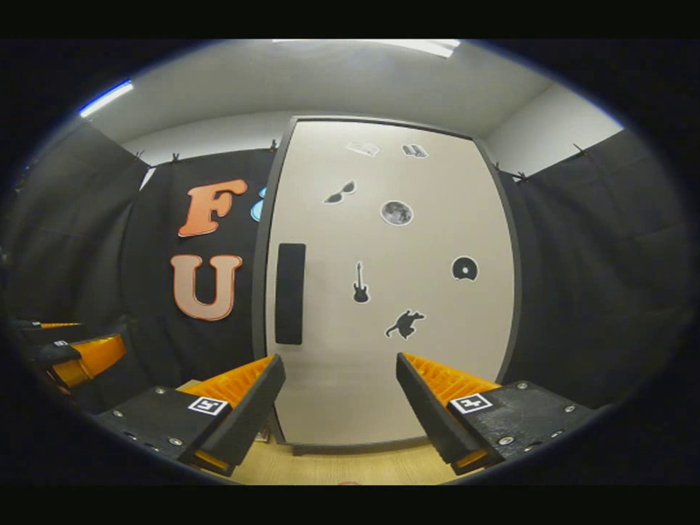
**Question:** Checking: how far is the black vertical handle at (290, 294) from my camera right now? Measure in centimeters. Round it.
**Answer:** Looks like 27 cm.

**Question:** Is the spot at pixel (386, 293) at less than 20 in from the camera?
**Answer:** yes

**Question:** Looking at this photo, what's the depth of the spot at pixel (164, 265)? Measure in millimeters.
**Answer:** Somewhere near 682 mm.

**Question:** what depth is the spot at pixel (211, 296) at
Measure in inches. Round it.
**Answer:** About 28 in.

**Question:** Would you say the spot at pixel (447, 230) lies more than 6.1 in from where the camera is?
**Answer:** yes

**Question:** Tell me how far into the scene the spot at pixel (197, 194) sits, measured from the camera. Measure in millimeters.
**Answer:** Depth: 734 mm.

